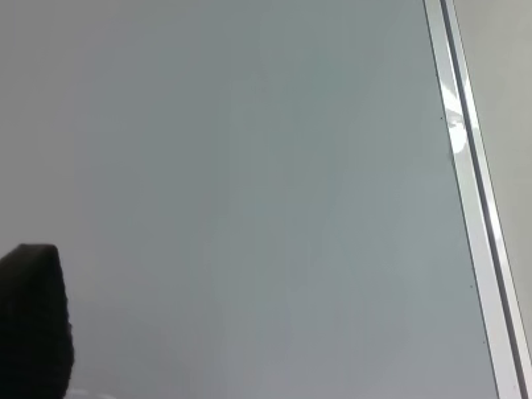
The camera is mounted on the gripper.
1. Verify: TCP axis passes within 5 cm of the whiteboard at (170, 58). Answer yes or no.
no
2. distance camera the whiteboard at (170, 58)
Seen from the camera, the whiteboard at (170, 58) lies at a depth of 42.9 cm.
